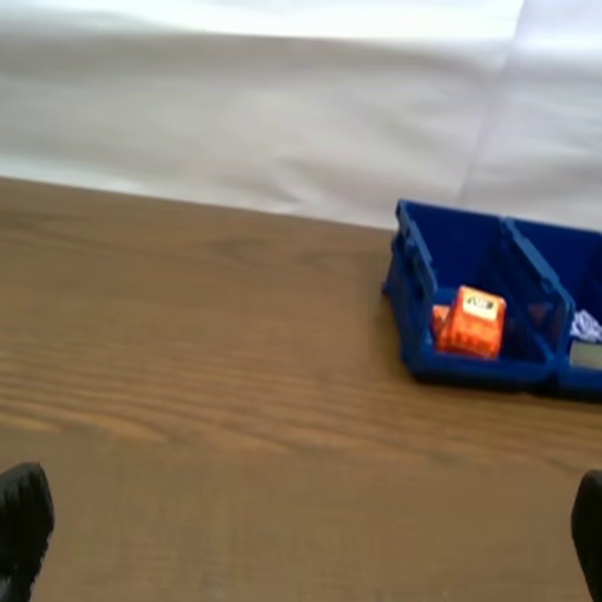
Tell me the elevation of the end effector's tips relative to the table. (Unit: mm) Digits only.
166

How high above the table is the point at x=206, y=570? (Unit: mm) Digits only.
0

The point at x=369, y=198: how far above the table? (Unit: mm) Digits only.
35

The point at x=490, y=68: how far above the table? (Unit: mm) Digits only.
186

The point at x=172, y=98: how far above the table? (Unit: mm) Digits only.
111

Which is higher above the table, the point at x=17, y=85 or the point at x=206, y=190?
point at x=17, y=85

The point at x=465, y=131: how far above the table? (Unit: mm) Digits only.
123

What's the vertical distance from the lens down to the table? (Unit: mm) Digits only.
247

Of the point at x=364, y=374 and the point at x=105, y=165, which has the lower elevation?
point at x=364, y=374

